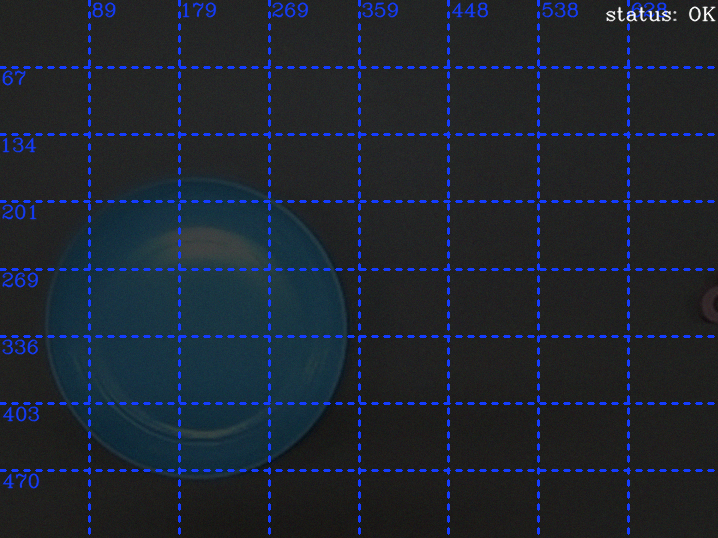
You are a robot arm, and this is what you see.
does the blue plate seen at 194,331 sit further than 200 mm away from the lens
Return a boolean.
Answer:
true
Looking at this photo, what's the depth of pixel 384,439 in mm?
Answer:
The estimated depth of pixel 384,439 from the camera is 573 mm.
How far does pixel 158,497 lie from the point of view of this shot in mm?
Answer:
Measured from the camera, pixel 158,497 is 565 mm away.
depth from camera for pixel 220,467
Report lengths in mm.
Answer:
The z-distance from the camera to pixel 220,467 is 546 mm.
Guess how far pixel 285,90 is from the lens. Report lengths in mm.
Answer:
Pixel 285,90 lies at roughly 562 mm from the camera.
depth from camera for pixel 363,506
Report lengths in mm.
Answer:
Measured from the camera, pixel 363,506 is 574 mm away.
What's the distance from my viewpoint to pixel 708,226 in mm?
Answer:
The camera sees pixel 708,226 at a depth of 582 mm.
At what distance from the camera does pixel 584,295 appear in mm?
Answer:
Pixel 584,295 sits 579 mm from the camera.
